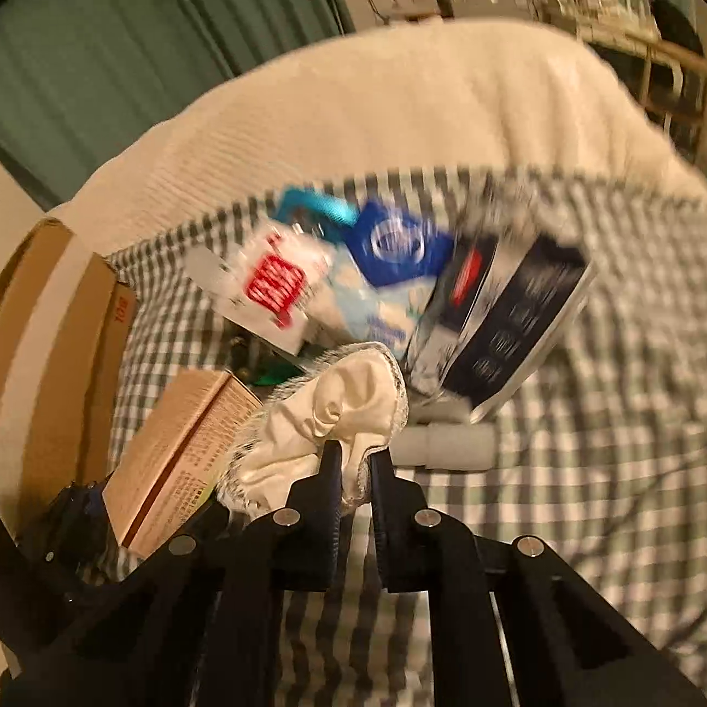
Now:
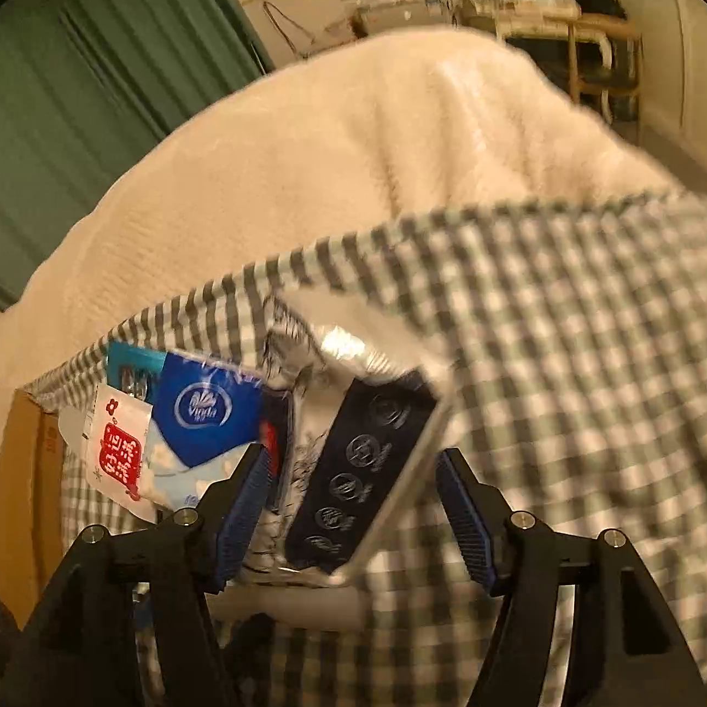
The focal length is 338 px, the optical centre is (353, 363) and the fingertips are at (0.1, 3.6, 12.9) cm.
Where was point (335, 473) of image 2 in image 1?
[515, 302]
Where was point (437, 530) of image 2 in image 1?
[550, 387]
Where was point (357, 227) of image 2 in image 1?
[491, 164]
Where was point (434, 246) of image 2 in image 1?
[554, 192]
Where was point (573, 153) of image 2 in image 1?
[646, 157]
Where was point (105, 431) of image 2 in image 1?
[261, 259]
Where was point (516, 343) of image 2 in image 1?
[608, 269]
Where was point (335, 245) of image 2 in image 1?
[474, 173]
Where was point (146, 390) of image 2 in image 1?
[321, 231]
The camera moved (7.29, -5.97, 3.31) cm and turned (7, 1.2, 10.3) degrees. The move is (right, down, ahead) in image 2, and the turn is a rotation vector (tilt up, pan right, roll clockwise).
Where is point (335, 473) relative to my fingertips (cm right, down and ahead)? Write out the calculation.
In image 1: (515, 302)
Lens distortion: too large to triangulate
Depth ≈ 11.2 cm
Right of the camera ≈ -0.6 cm
Down from the camera ≈ 3.8 cm
From the fingertips = (right, down, depth) − fingertips = (-0.6, 3.8, 11.2) − (0.1, 3.6, 12.9) = (-0.7, 0.2, -1.7) cm
Would closing now pinch that exact spot? yes
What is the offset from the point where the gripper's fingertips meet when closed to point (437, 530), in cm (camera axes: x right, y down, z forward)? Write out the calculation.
In image 1: (550, 387)
Lens distortion: too large to triangulate
Depth ≈ 13.5 cm
Right of the camera ≈ 3.7 cm
Down from the camera ≈ 7.5 cm
From the fingertips = (right, down, depth) − fingertips = (3.7, 7.5, 13.5) − (0.1, 3.6, 12.9) = (3.6, 3.9, 0.6) cm
Would closing now pinch that exact spot? no
